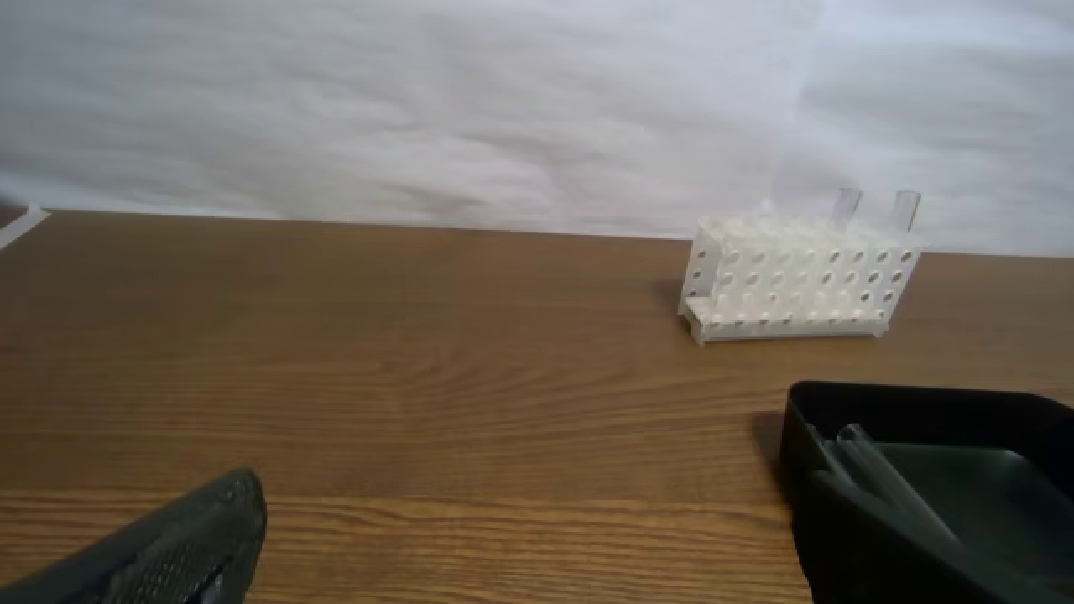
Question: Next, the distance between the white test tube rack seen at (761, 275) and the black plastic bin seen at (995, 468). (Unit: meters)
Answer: 0.193 m

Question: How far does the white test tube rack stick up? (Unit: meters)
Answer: It's 0.094 m tall.

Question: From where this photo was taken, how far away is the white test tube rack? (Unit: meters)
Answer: It's about 0.433 m away.

